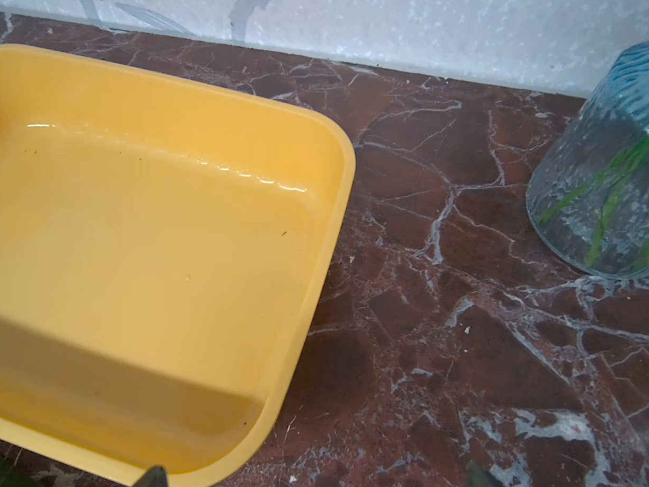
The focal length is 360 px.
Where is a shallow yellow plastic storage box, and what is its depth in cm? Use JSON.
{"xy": [79, 220], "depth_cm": 31.0}
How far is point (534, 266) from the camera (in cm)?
29.8
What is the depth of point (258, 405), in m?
0.246
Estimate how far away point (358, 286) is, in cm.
28.9
